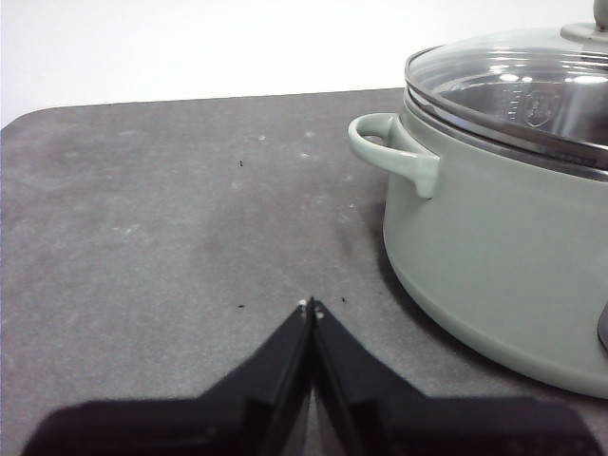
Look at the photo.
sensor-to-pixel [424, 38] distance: 75.3cm
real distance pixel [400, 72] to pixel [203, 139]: 39.8cm
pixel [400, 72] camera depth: 78.1cm
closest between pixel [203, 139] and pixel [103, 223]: Pixel [103, 223]
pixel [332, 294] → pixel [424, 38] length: 60.6cm
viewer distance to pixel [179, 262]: 35.3cm
